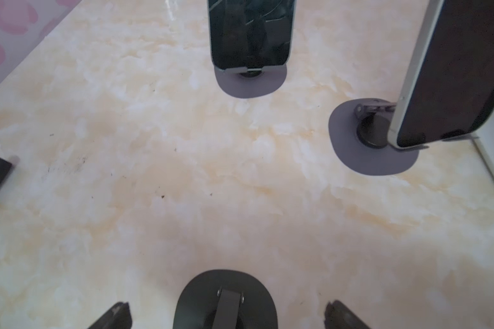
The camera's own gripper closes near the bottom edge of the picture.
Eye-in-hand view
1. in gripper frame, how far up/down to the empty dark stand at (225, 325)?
down 5.6 cm
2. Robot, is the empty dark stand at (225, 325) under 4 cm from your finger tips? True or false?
false
